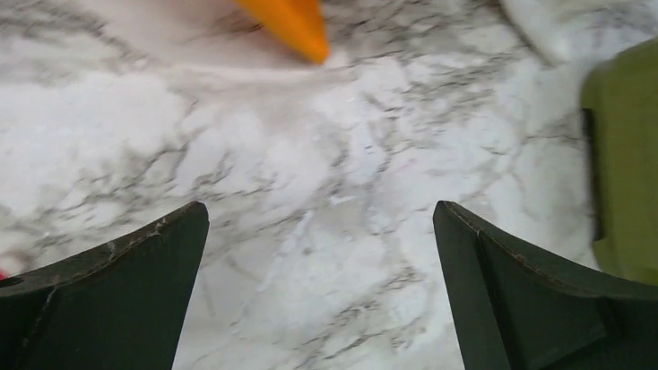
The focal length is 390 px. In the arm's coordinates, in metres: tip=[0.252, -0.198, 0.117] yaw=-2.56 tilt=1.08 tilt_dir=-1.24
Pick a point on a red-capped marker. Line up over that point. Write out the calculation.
Red-capped marker: at (9, 264)
Going straight down, the gripper lands at: (259, 214)
Error right in the image ≈ -0.122 m
Error up in the image ≈ -0.025 m
Image right, in the arm's axes = (cos(yaw), sin(yaw)) = (cos(-2.56), sin(-2.56)) = (-0.836, -0.549)
Image up, in the arm's axes = (-sin(yaw), cos(yaw)) = (0.549, -0.836)
Move = error right × image right + error up × image up = -0.122 × (-0.836, -0.549) + (-0.025) × (0.549, -0.836) = (0.088, 0.088) m
New position = tip + move = (0.252, -0.198) + (0.088, 0.088) = (0.340, -0.110) m
Length of the move = √(0.088² + 0.088²) = 0.124 m
Already lined up (within 0.02 m)? 0.124 ≥ 0.02, so no
